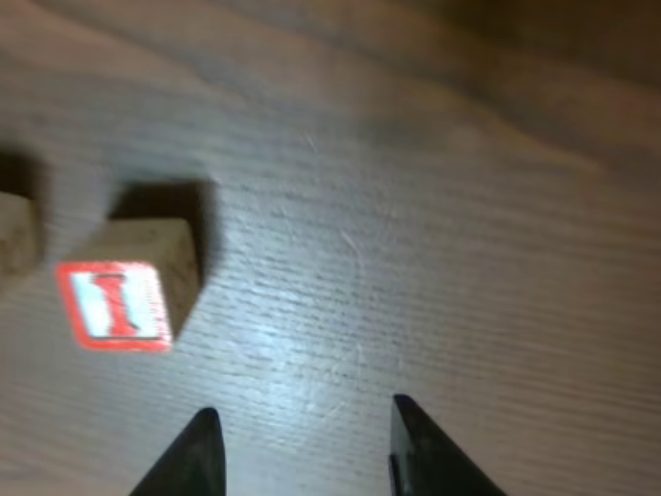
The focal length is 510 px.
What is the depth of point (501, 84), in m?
0.132
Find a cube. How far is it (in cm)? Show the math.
Pixel: (129, 274)
Edges: (61, 290), (198, 283)
Size in pixels = sqrt((198 - 61)^2 + (290 - 283)^2) = 137 px
Real size: about 4.0 cm
Depth = focal length * real size / size in pixels = 510 * 4.0 / 137 = 14.9 cm
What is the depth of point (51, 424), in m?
0.214
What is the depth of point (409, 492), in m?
0.078
